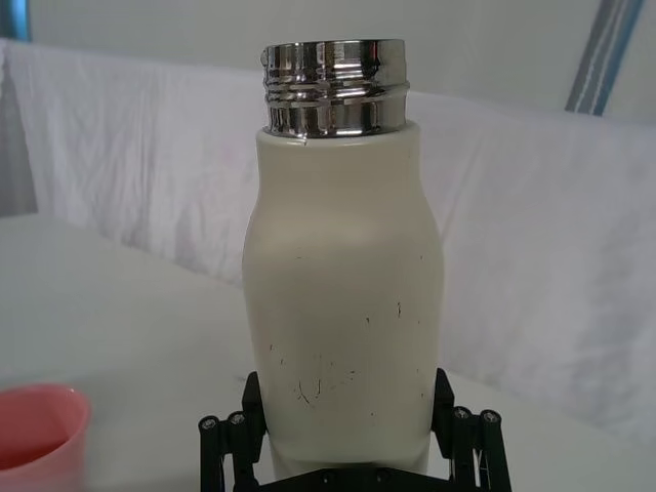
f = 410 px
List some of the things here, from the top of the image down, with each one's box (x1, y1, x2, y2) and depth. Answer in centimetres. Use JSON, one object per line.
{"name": "white cloth", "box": [10, 46, 656, 442], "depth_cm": 45.9}
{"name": "pink cup", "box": [0, 384, 90, 492], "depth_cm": 25.1}

